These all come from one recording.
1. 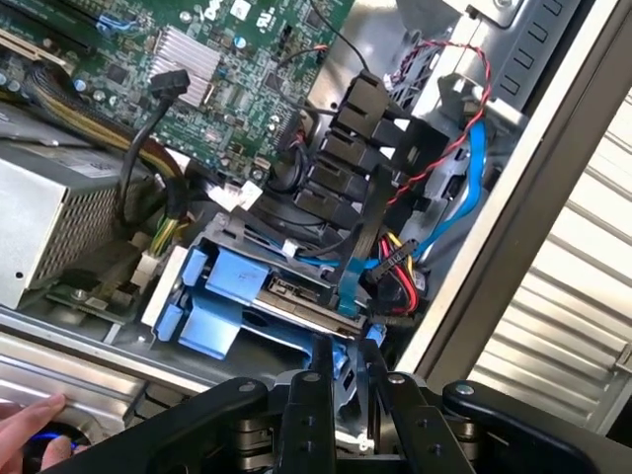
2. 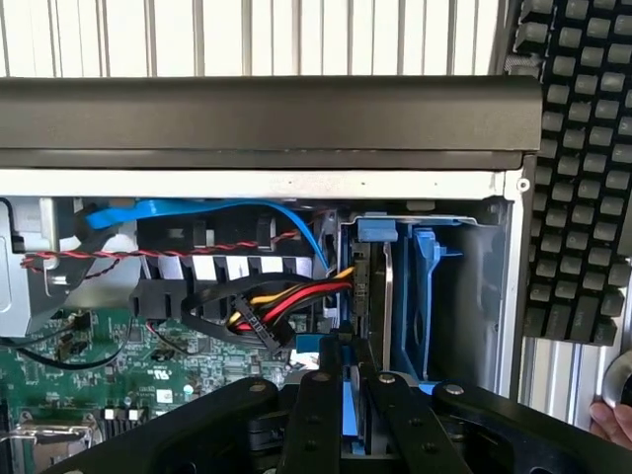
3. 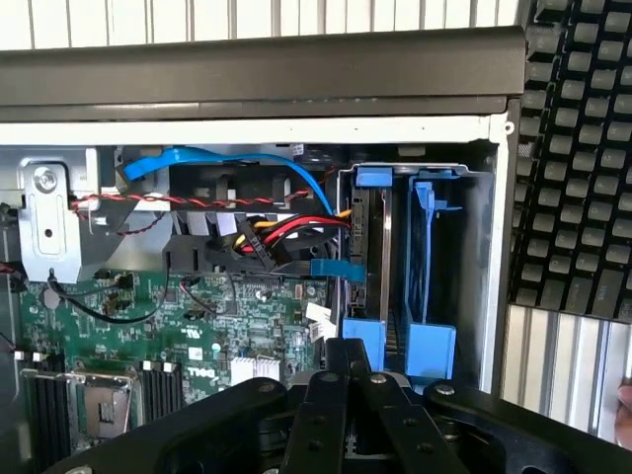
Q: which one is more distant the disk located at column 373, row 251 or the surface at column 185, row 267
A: surface at column 185, row 267
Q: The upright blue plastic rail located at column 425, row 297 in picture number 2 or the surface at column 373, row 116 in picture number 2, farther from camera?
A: upright blue plastic rail located at column 425, row 297 in picture number 2
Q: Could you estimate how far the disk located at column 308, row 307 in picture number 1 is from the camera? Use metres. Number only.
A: 0.218
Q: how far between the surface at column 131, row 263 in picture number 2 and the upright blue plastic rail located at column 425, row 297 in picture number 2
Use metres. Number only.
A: 0.253
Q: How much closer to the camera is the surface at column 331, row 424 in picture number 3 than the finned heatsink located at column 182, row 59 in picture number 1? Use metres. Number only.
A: 0.212
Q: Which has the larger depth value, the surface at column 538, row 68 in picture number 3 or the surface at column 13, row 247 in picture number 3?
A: surface at column 13, row 247 in picture number 3
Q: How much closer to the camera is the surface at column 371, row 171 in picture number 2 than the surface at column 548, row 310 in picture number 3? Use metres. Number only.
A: 0.161
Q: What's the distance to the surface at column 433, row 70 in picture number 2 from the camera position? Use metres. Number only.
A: 0.313
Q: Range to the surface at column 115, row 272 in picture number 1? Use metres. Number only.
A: 0.240
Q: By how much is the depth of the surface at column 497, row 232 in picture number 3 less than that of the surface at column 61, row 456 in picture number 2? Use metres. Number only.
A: 0.175
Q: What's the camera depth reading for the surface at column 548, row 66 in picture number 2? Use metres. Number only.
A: 0.276
